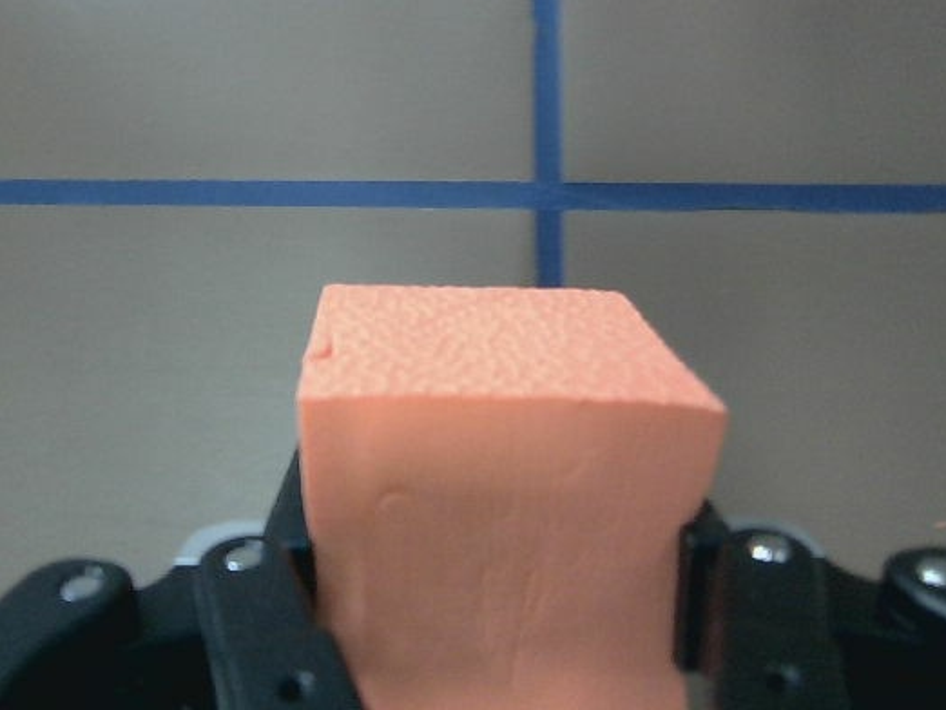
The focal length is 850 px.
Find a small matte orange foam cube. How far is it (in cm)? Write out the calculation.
Location: (510, 442)
Edge pixels: (305, 498), (704, 498)
Size in pixels = 704 - 305 = 399 px
Actual size: about 5.5 cm
Distance = focal length * actual size / size in pixels = 850 * 5.5 / 399 = 11.7 cm
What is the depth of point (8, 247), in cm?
33.8
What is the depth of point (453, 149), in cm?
31.1
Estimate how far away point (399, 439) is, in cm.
11.5
